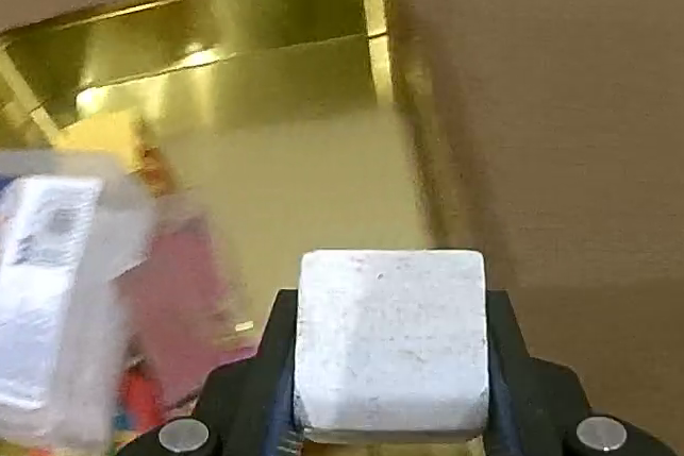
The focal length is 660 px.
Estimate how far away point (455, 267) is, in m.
0.103
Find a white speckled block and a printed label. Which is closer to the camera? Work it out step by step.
White speckled block: pixel (390, 342), depth ≈ 9.7 cm
Printed label: pixel (21, 294), depth ≈ 16.4 cm
Compare the depths: 9.7 < 16.4
Answer: white speckled block
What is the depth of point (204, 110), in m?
0.268
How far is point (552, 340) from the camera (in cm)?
21.6
